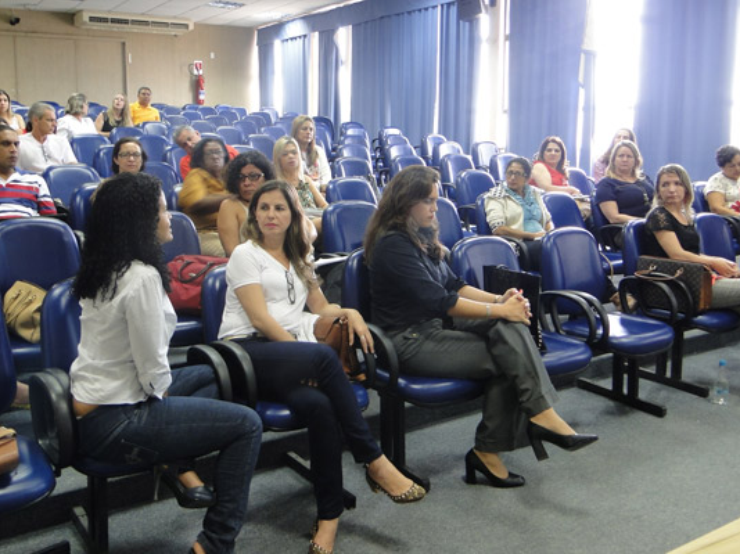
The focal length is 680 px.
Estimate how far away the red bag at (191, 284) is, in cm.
287.1
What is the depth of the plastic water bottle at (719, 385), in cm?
334.2
